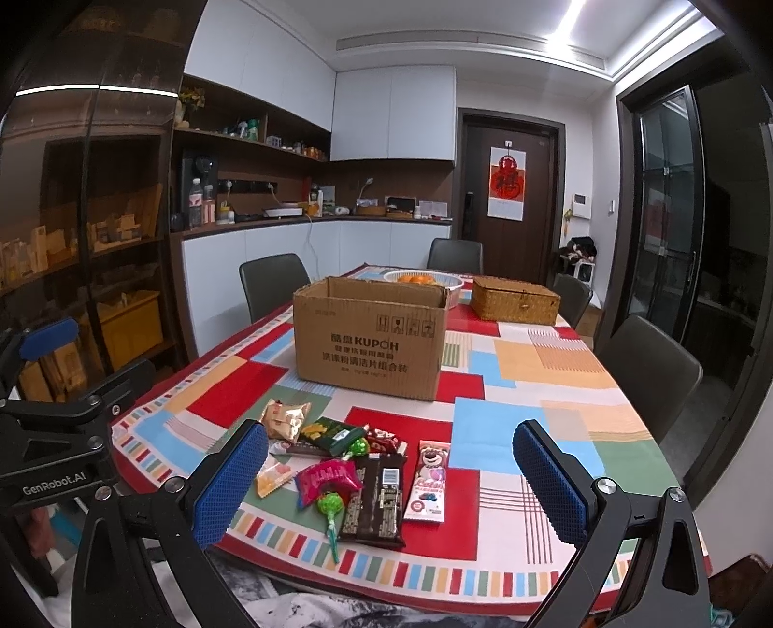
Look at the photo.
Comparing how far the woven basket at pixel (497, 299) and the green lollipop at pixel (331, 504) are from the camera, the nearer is the green lollipop.
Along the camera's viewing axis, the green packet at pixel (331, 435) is 32.9 cm out.
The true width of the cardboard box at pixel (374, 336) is 22.9 cm.
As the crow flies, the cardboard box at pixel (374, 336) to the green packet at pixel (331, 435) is 15.6 cm.
